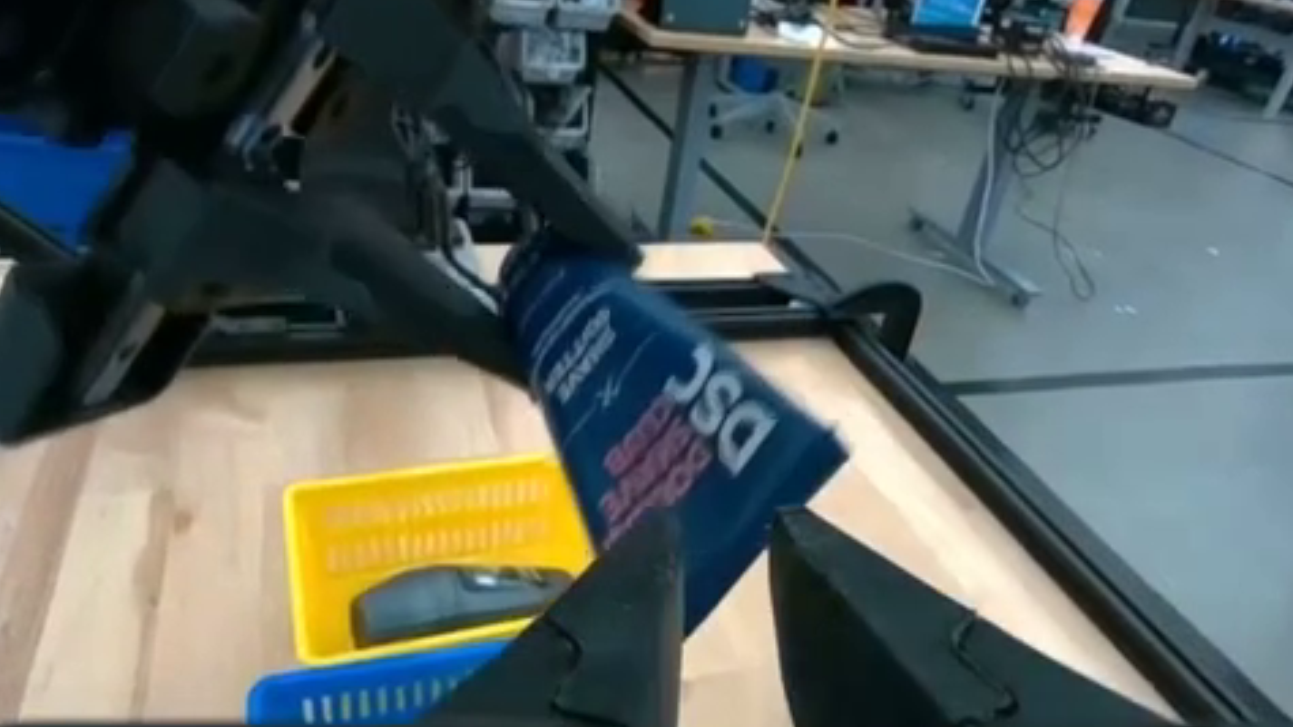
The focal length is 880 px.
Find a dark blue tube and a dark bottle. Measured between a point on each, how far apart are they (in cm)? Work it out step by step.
Dark blue tube: at (646, 415), depth ≈ 14.5 cm
Dark bottle: at (455, 605), depth ≈ 39.1 cm
Difference in the image plane ≈ 12.3 cm
Depth difference = 39.1 - 14.5 = 24.6 cm
Straight-line distance = sqrt(difference in the image plane^2 + depth difference^2) = sqrt(12.3^2 + 24.6^2) = 27.5 cm
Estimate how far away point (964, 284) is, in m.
3.062
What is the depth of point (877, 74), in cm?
536.2
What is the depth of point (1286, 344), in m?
3.011
